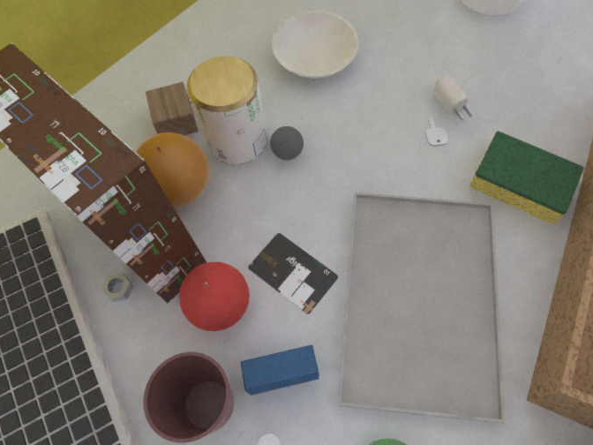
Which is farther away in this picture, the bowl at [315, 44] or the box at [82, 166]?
the bowl
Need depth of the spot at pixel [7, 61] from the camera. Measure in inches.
approx. 15.7in
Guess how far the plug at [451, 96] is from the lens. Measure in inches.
approx. 23.5in
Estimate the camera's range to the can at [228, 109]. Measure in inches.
approx. 19.8in
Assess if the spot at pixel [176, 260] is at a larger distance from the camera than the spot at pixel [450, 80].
no
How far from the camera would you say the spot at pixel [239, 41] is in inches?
approx. 27.0in
